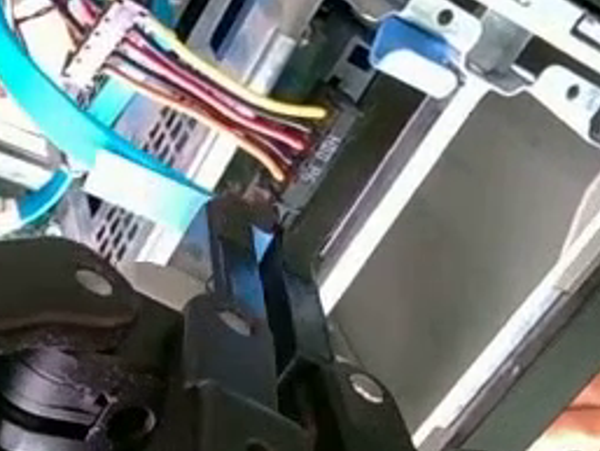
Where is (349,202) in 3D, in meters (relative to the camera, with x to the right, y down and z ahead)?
(0.010, -0.005, 0.206)

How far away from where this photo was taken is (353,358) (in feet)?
0.994

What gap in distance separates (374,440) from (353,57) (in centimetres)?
9.5

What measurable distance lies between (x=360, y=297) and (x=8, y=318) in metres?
0.224

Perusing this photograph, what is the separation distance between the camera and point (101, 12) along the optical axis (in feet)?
0.526

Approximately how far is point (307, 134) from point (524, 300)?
6.8cm

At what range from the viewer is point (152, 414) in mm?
113

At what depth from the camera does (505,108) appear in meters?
0.278

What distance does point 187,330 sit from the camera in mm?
120

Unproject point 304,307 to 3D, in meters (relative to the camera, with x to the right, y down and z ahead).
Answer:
(0.001, 0.013, 0.146)

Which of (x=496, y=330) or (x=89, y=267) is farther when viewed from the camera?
(x=496, y=330)

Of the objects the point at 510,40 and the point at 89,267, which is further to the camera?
the point at 510,40

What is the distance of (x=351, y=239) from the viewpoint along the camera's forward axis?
0.211 m

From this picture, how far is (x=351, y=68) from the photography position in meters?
0.189

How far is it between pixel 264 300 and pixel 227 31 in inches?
3.68

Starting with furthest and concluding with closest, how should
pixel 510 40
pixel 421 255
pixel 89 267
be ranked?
pixel 421 255
pixel 510 40
pixel 89 267

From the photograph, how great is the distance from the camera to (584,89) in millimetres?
202

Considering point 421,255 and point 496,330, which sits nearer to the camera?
point 496,330

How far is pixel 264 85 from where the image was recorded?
19.2 cm

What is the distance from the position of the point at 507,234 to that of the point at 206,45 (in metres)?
0.098

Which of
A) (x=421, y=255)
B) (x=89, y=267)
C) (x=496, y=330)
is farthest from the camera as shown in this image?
(x=421, y=255)

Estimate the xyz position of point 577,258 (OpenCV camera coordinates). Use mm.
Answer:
(61, 8, 214)

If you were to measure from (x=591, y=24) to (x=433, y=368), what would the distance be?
116 mm
